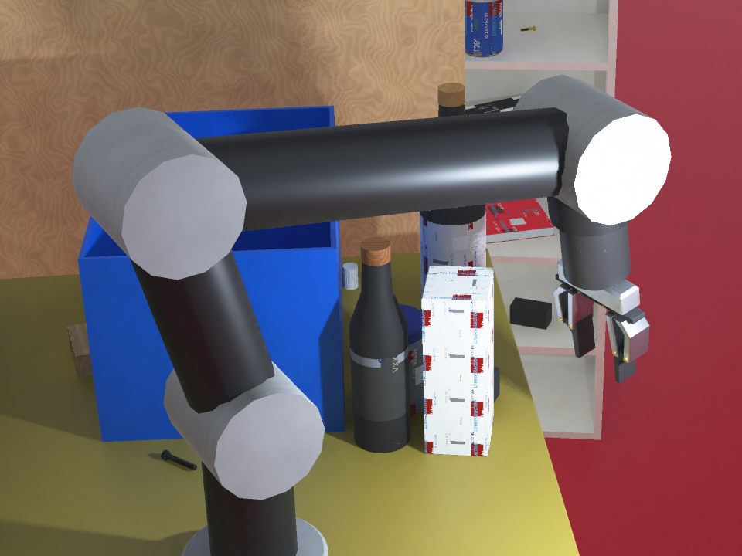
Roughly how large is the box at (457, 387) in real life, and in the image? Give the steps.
Actual size ≈ 19.8 cm
Edge pixels: (457, 266), (457, 455)
Apparent size = 455 - 266 = 189 px
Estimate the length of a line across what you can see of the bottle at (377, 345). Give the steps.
Actual size ≈ 5.8 cm
Edge pixels: (350, 346), (407, 344)
Apparent size = sqrt((407 - 350)^2 + (346 - 344)^2) = 57 px
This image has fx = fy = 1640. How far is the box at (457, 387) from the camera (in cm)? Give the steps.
Distance = focal length * actual size / apparent size = 1640 * 19.8 / 189 = 171.8 cm
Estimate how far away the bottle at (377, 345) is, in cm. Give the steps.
Distance = focal length * actual size / apparent size = 1640 * 5.8 / 57 = 166.9 cm
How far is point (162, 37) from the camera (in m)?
2.29
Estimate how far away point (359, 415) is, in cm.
170.9
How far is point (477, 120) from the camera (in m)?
1.42
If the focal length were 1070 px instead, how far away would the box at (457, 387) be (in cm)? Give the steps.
Distance = focal length * actual size / apparent size = 1070 * 19.8 / 189 = 112.1 cm
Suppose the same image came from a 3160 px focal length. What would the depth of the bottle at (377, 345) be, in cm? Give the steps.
Distance = focal length * actual size / apparent size = 3160 * 5.8 / 57 = 321.5 cm
